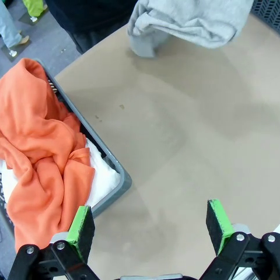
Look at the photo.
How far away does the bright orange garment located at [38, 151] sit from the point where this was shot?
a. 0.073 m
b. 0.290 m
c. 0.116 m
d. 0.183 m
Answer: b
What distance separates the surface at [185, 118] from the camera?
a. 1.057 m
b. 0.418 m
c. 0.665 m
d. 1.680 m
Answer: b
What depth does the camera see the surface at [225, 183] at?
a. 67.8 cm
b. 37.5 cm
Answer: b
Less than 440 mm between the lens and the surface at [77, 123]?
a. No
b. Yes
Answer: b
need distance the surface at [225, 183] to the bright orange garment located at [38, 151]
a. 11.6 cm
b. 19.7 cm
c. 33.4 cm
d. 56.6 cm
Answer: c
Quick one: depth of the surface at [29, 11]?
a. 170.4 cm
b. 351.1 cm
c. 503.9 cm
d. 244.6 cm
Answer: a
